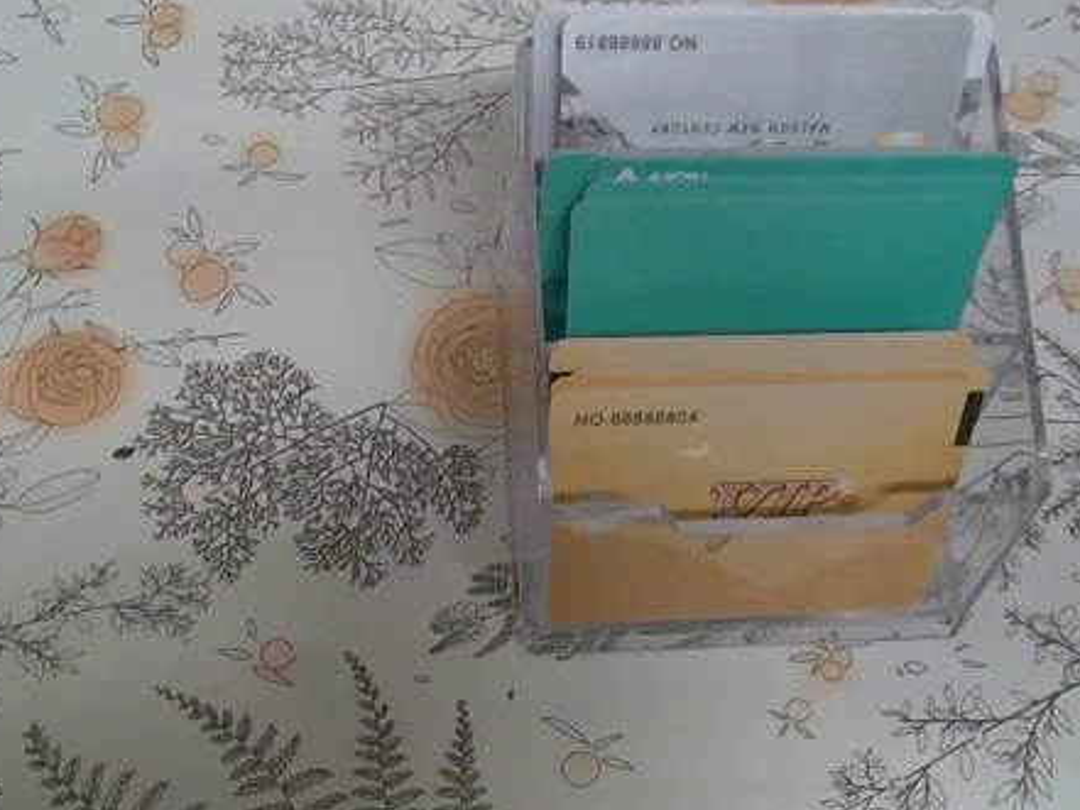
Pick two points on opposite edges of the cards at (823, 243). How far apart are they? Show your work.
True size: about 9.2 cm
Endpoints: (542, 248), (990, 241)
Size in pixels = sqrt((990 - 542)^2 + (248 - 241)^2) = 448 px
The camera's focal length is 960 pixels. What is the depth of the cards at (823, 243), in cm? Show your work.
Depth = focal length * true size / size in pixels = 960 * 9.2 / 448 = 19.7 cm
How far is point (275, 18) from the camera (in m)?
0.277
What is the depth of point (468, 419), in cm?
23.9
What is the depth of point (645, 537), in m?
0.201
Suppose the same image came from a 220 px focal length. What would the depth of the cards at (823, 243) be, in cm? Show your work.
Depth = focal length * true size / size in pixels = 220 * 9.2 / 448 = 4.5 cm
